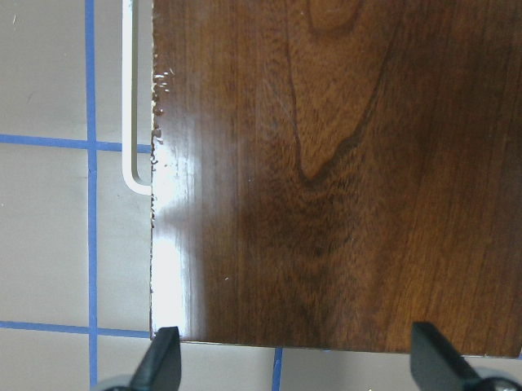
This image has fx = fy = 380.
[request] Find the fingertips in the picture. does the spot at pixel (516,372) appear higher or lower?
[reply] lower
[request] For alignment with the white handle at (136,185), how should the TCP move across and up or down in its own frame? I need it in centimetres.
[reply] 11.2 centimetres left / 5.1 centimetres up
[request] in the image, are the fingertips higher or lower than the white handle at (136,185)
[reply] lower
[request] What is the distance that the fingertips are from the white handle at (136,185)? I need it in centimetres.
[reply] ~18.7 centimetres
